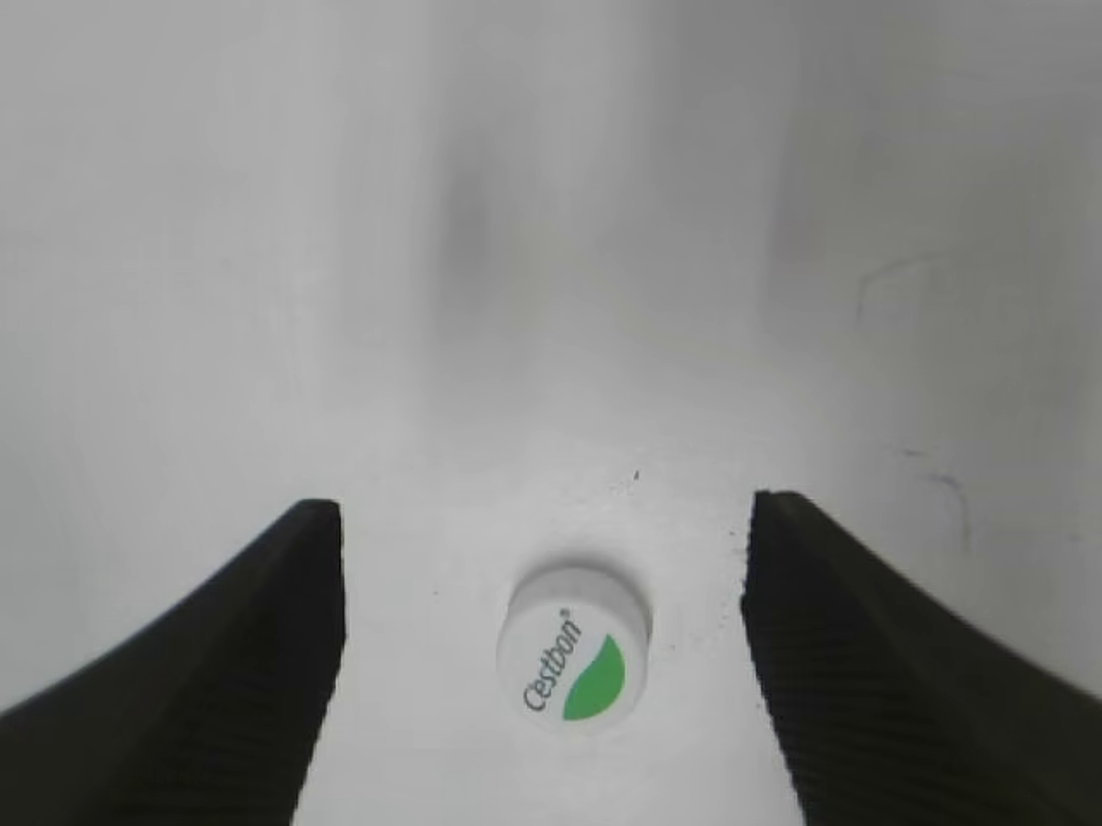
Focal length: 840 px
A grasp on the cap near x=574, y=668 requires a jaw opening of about 1.2 inches.
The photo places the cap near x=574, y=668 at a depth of 6.9 inches.
